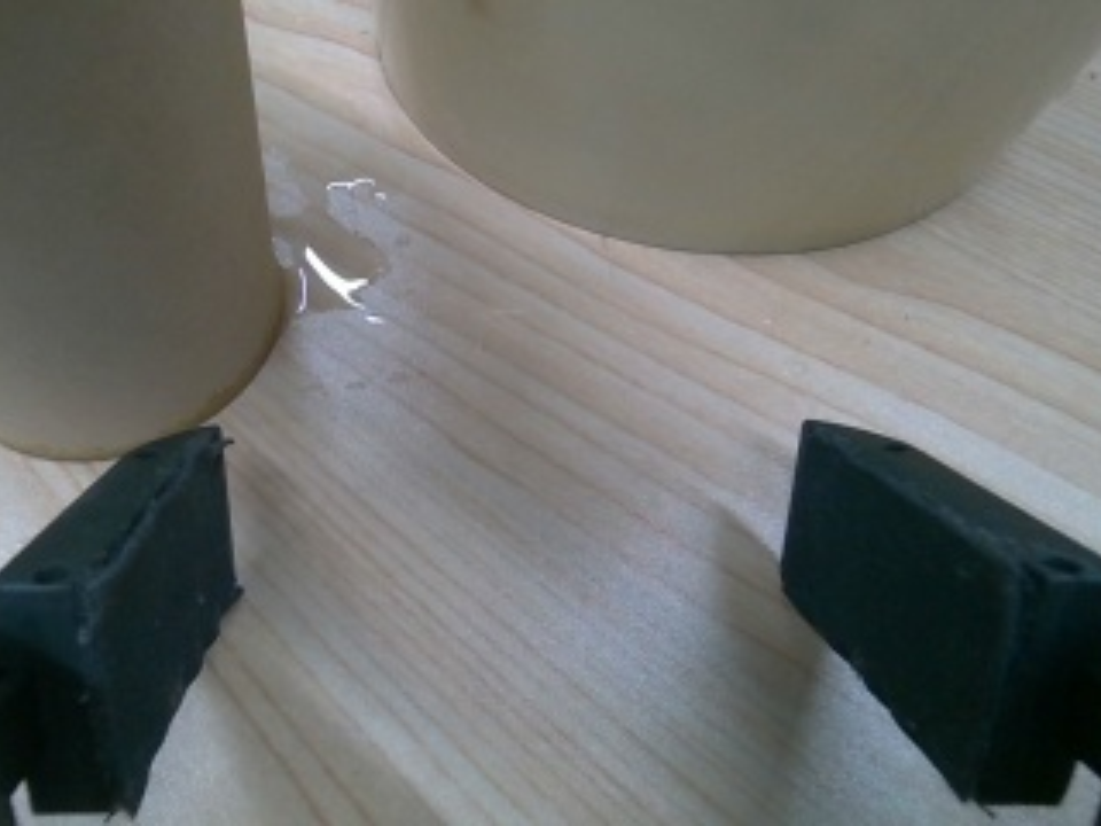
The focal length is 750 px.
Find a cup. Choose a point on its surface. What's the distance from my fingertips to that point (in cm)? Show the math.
Where the fingertips would meet: pixel (501, 456), depth ~ 11.2 cm
Cup: pixel (748, 104), depth ~ 10.5 cm
Forward = object depth - fingertip depth = 10.5 - 11.2 = -0.7 cm
Right of the fingertips ~ 3.4 cm
Down from the fingertips ~ -5.0 cm
Total distance = sqrt(forward**2 + right**2 + down**2) = sqrt((-0.7)**2 + 3.4**2 + (-5.0)**2) = 6.1 cm
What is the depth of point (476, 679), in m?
0.10
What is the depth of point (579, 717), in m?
0.09
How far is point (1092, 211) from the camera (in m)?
0.14
